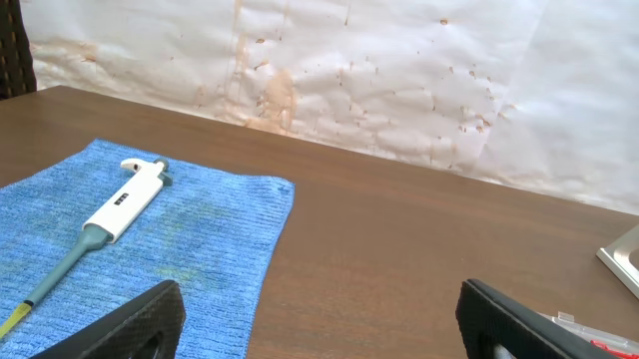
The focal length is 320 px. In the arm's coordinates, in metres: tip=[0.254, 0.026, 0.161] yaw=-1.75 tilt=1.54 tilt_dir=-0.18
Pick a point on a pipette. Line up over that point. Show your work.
Pipette: at (110, 220)
Going straight down, the gripper lands: below the picture
Error right in the picture ~ -0.182 m
Error up in the picture ~ 0.175 m
Picture right, in the arm's axes = (cos(yaw), sin(yaw)) = (cos(-1.75), sin(-1.75)) = (-0.178, -0.984)
Picture up, in the arm's axes = (-sin(yaw), cos(yaw)) = (0.984, -0.178)
Move = error right * picture right + error up * picture up = -0.182 * (-0.178, -0.984) + 0.175 * (0.984, -0.178) = (0.205, 0.148) m
Goal = tip + move = (0.254, 0.026) + (0.205, 0.148) = (0.459, 0.174) m
Distance to move = sqrt(0.205**2 + 0.148**2) = 0.253 m
Lined up before the move (within 0.02 m)? 0.253 >= 0.02, so no
